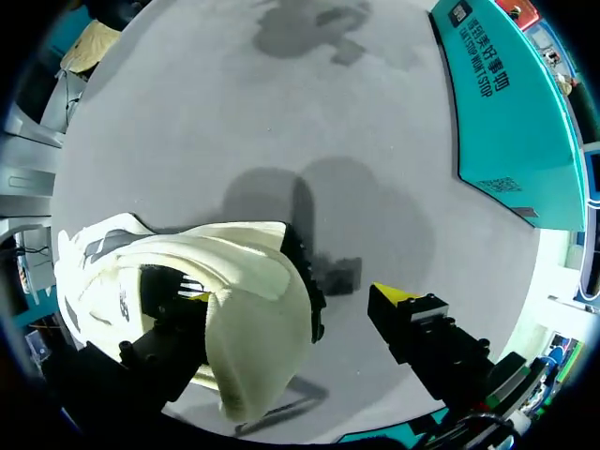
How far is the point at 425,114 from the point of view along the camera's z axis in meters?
0.159

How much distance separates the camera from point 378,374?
0.520 ft

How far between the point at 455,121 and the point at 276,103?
19.9cm

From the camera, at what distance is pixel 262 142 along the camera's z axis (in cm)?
15.1

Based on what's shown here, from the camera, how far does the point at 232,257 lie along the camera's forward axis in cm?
8.3

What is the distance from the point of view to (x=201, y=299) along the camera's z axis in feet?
0.260

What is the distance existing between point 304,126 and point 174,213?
134 millimetres

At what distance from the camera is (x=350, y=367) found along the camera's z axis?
157mm

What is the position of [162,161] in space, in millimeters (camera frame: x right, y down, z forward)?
(-131, -50, 146)

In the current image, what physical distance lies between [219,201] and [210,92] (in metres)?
0.108

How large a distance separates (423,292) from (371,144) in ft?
0.489

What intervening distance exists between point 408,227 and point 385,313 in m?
0.098

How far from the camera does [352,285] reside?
156mm

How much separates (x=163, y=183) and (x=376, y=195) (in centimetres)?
18.8

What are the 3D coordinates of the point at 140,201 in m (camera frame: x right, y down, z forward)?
(-0.159, -0.014, 0.145)

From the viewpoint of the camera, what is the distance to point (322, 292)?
15.4cm

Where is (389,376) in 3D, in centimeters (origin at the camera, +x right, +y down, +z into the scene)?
(10.0, 18.9, 15.9)

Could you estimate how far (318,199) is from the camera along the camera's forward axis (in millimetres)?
154
